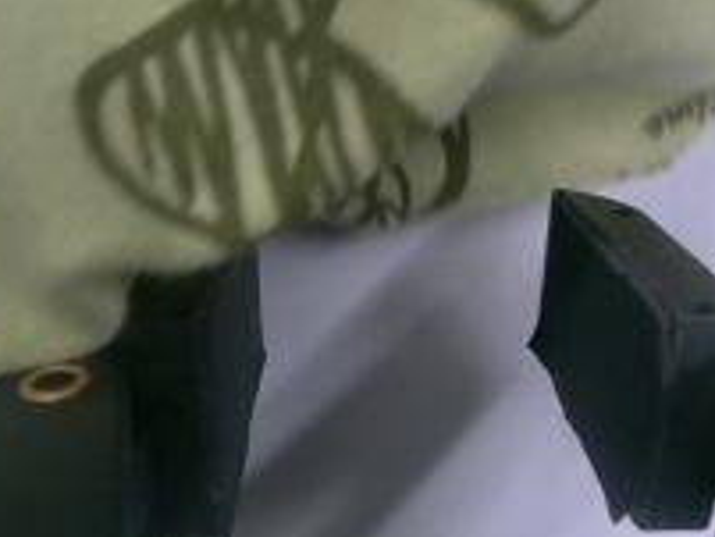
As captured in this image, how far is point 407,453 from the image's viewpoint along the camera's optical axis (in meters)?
0.112

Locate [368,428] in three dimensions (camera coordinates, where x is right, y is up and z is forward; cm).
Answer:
(0.2, -2.4, 11.2)

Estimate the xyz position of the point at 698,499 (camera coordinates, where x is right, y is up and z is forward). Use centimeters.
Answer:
(3.6, -2.5, 8.0)

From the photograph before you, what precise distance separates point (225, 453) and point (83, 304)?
22mm

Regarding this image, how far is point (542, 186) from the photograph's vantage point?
121 millimetres

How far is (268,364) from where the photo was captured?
114 millimetres

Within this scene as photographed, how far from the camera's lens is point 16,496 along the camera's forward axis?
6.0 centimetres

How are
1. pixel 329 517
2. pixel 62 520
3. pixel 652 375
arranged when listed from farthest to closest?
pixel 329 517, pixel 652 375, pixel 62 520

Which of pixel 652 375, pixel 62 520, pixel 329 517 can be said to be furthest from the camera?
pixel 329 517

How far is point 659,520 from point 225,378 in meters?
0.049

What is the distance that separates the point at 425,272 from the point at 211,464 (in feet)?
0.171

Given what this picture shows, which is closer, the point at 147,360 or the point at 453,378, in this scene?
the point at 147,360

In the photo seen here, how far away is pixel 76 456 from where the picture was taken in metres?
0.064

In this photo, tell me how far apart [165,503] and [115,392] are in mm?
15

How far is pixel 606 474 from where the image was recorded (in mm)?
89

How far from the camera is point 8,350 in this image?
0.074m

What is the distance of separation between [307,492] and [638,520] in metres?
0.046

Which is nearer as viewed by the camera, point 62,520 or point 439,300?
point 62,520

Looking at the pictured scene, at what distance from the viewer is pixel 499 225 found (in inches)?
4.85

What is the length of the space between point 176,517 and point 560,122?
77 millimetres

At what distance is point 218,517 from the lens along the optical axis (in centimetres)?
8.1

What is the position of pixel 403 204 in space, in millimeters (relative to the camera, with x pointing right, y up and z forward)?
(7, 10, 118)

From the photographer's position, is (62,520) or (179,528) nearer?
(62,520)
